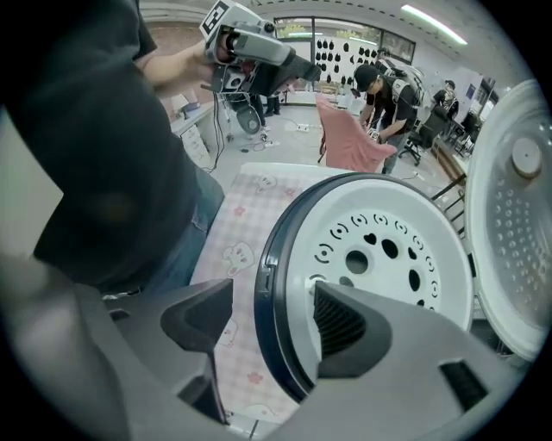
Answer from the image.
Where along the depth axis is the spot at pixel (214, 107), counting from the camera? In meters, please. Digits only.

1.68

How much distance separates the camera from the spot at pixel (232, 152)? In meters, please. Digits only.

2.03

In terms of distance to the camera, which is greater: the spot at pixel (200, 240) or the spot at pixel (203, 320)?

spot at pixel (200, 240)

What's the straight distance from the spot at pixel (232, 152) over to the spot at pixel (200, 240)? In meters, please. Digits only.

2.13

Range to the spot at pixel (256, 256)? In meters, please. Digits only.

0.33

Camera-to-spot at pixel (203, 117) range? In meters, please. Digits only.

1.68

